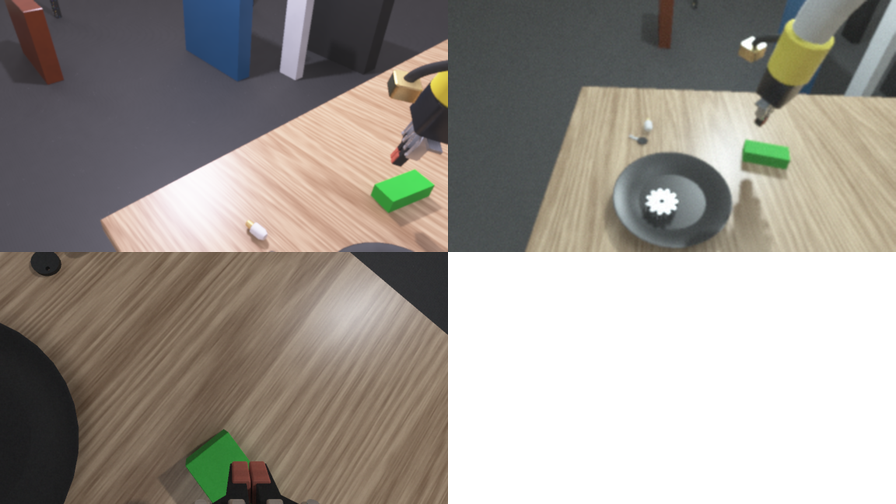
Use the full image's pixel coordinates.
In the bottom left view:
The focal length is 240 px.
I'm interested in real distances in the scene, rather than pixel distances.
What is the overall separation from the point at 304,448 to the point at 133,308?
8.34 inches

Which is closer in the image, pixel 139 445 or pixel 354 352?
pixel 139 445

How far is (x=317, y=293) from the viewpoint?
25.2 cm

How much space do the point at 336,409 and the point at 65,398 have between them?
0.801ft

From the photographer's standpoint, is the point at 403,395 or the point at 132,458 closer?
the point at 132,458

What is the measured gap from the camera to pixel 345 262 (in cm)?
26.1

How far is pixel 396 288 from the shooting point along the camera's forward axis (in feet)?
3.721

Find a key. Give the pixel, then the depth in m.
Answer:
[45, 263], 0.214 m

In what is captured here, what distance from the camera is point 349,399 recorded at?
0.791 feet

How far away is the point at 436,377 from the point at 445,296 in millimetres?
1320

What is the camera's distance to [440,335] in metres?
0.266

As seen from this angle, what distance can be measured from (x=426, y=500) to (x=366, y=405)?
11.3 centimetres

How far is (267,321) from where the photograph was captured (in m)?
0.240

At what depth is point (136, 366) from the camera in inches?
8.54

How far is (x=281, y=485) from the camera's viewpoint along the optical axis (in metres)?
0.221

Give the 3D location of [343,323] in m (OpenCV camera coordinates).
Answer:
(0.127, -0.058, 0.251)

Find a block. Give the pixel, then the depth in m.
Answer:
(215, 464), 0.187 m

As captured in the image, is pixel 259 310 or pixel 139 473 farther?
pixel 259 310

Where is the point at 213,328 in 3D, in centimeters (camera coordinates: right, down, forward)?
(-1.1, -4.9, 23.1)
